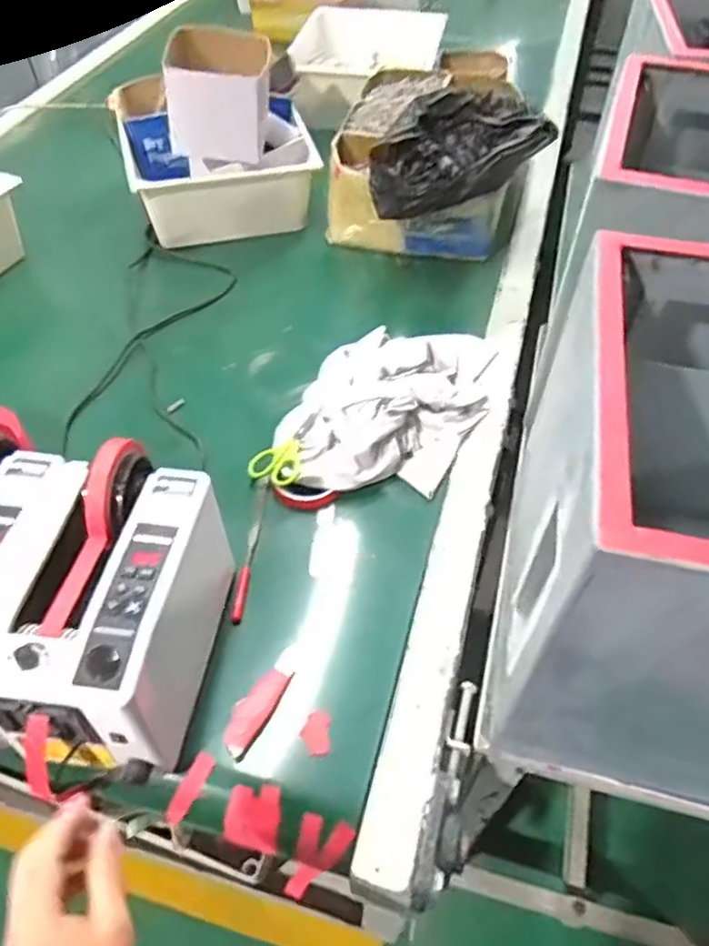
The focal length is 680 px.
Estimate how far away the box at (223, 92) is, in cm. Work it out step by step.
Edge pixels: (202, 25), (202, 176)
Actual size ~ 21.8 cm
Apparent size = 176 - 25 = 151 px
Distance from the camera = focal length * actual size / apparent size = 680 * 21.8 / 151 = 98.2 cm
